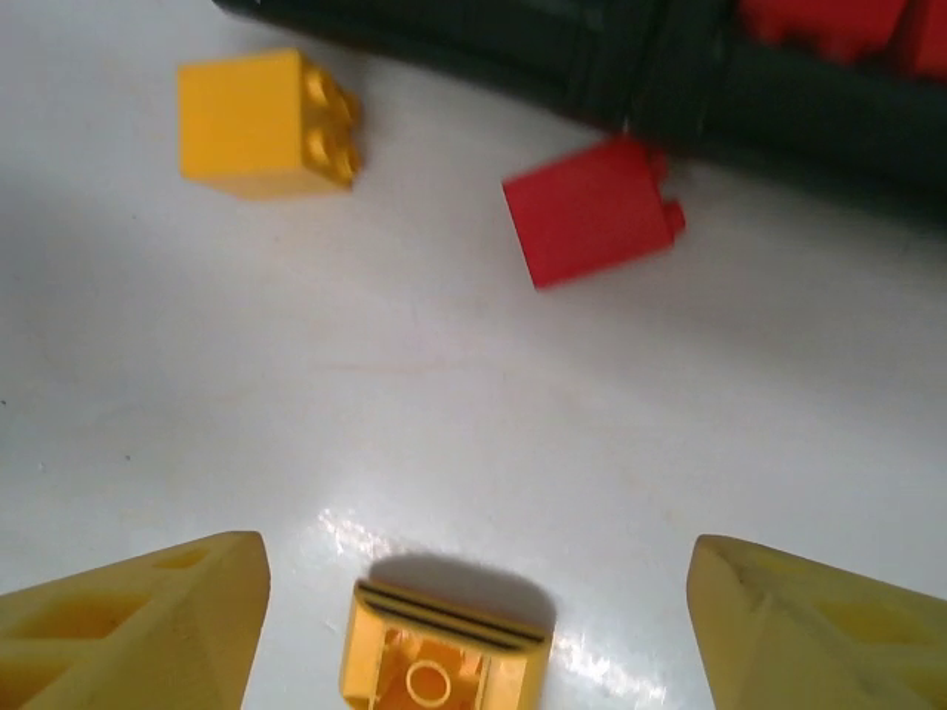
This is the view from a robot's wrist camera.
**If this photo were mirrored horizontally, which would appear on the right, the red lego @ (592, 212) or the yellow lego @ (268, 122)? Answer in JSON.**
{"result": "the yellow lego"}

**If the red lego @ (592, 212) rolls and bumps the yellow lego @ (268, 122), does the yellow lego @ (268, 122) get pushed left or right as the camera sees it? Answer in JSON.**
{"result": "left"}

